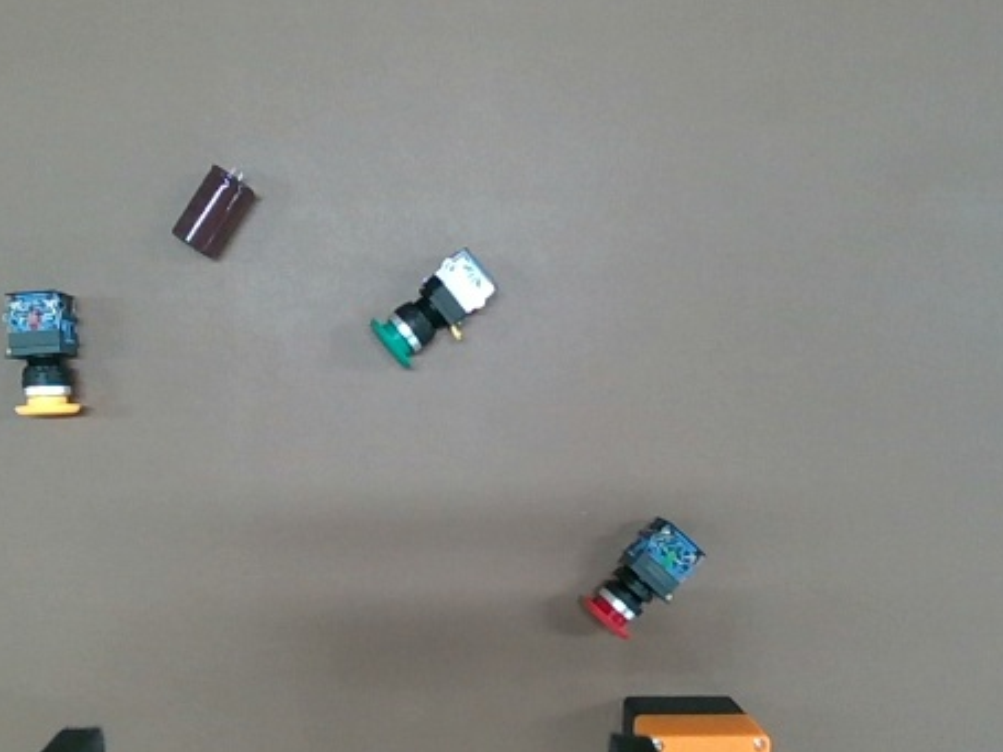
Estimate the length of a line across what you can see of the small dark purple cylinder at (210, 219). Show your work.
Actual span: about 5.4 cm
Edges: (194, 246), (240, 173)
Span in the image = sqrt((240 - 194)^2 + (246 - 173)^2) = 86 px
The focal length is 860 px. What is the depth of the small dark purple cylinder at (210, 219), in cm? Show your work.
Distance = focal length * actual span / span in the image = 860 * 5.4 / 86 = 54.0 cm
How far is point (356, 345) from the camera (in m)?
0.562
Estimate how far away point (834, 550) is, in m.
0.575
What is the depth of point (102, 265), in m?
0.558
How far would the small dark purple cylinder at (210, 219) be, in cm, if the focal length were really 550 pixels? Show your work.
Distance = focal length * actual span / span in the image = 550 * 5.4 / 86 = 34.5 cm
